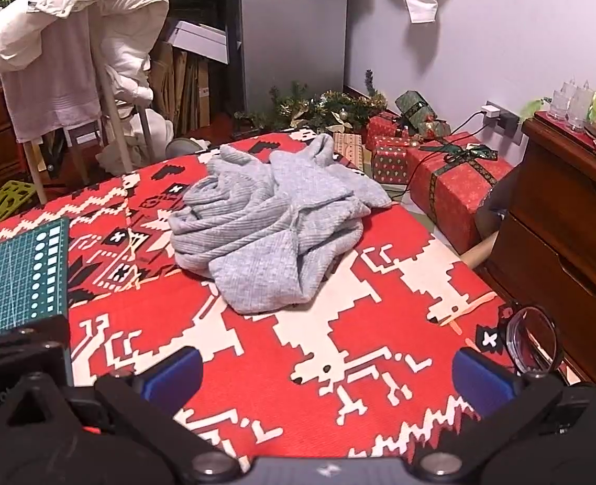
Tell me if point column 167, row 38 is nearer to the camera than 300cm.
yes

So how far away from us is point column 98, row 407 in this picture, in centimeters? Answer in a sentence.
It's 7.6cm away.

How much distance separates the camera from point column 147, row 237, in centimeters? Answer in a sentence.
Its depth is about 36.9cm.

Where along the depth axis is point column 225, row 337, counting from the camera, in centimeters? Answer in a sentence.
I'd estimate 27.6cm.

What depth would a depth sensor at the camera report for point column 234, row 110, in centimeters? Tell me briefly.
Somewhere near 175.3cm.

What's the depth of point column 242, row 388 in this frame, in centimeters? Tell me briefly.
Looks like 24.3cm.

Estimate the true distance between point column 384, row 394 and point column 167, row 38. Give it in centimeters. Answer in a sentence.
It comes to 167.6cm.

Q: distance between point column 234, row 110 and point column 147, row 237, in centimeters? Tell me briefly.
Roughly 152.2cm in a straight line.

